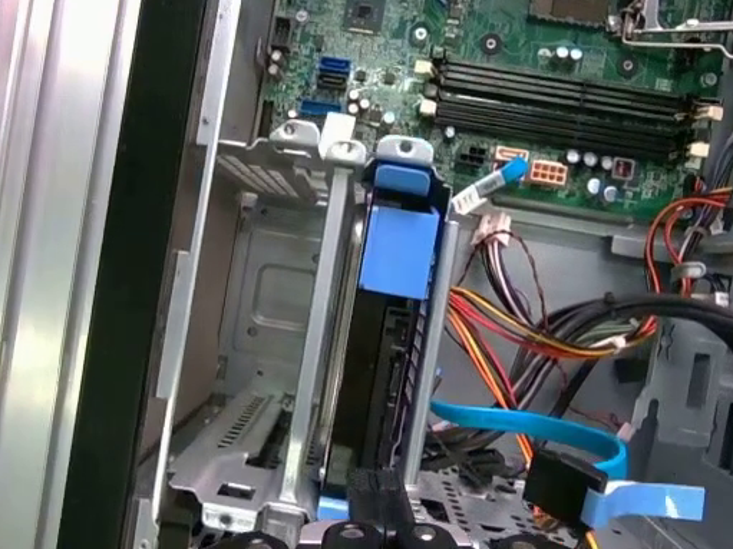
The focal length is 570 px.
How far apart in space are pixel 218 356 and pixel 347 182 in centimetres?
18.5

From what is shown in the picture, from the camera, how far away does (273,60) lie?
0.993ft

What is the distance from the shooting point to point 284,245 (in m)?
0.328

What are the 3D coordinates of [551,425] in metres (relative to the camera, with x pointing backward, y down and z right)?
(-0.206, 0.054, 0.066)

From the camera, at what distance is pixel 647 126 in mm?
309

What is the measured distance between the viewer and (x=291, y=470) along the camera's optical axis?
0.587ft

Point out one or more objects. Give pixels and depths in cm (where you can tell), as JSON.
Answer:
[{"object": "blue ribbon cable", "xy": [550, 430]}, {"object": "disk", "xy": [395, 250], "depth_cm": 17.6}]

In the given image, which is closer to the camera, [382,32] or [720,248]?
[720,248]

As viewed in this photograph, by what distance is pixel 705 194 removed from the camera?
292 millimetres

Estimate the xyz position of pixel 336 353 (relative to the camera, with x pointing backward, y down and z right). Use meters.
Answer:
(-0.183, 0.025, -0.010)

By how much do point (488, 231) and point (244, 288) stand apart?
0.463ft

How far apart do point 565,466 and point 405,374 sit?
62 mm

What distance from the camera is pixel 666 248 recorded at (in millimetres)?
316

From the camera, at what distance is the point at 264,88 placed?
1.019 feet

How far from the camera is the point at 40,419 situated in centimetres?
33.4

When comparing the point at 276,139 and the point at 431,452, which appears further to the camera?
the point at 431,452

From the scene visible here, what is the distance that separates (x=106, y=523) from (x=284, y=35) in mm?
252

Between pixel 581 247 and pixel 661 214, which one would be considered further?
pixel 581 247
